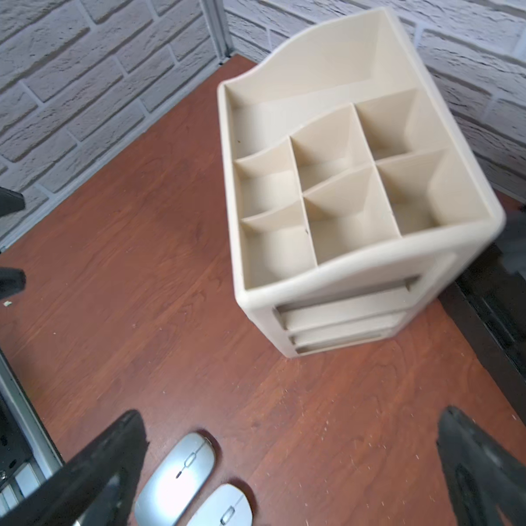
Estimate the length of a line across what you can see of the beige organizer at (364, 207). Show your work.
Actual size: about 16.8 cm
Opposite edges: (231, 247), (456, 124)
Apparent size = sqrt((456 - 231)^2 + (247 - 124)^2) = 256 px
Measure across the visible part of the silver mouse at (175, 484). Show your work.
Actual size: about 5.8 cm
Opposite edges: (155, 470), (193, 496)
Apparent size = sqrt((193 - 155)^2 + (496 - 470)^2) = 46 px
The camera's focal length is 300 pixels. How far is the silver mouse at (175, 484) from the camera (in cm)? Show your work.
Distance from the camera = focal length * actual size / apparent size = 300 * 5.8 / 46 = 37.8 cm
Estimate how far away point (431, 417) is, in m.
0.372
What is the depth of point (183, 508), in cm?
35.1
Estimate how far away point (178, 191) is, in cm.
54.6
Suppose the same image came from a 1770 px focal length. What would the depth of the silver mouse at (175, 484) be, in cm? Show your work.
Distance from the camera = focal length * actual size / apparent size = 1770 * 5.8 / 46 = 223.2 cm
